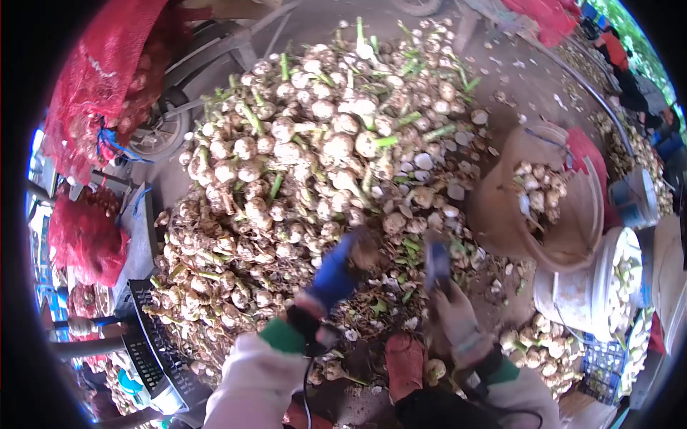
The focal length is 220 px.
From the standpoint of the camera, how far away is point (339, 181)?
1.647 ft

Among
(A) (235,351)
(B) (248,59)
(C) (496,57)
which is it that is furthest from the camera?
(C) (496,57)

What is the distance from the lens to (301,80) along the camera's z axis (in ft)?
1.551

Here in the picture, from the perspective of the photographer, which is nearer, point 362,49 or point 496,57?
point 362,49

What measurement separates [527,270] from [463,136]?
1.488 feet

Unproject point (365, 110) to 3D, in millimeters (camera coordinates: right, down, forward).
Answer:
(4, -248, 450)

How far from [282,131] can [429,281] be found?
421mm

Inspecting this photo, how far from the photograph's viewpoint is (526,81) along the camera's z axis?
666 mm

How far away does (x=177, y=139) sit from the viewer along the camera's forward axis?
2.060ft

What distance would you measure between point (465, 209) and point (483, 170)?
0.465 feet

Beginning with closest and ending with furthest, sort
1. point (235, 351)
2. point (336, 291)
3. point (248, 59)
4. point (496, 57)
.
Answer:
point (235, 351)
point (336, 291)
point (248, 59)
point (496, 57)

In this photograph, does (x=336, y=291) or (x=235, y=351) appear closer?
(x=235, y=351)

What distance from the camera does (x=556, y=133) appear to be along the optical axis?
296 mm

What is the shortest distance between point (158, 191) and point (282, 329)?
91.1 cm

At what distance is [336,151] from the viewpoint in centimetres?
45.0

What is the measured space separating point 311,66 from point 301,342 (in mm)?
632

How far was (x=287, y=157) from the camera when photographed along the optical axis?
0.428 meters

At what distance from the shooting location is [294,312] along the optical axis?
31.9 cm

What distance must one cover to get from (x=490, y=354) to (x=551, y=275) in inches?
12.64

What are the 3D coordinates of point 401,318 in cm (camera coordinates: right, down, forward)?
(9.1, 23.7, 49.6)

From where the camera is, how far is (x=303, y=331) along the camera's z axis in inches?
12.23

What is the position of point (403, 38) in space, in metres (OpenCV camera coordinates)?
(0.159, -0.735, 0.648)

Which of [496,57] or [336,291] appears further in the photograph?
[496,57]
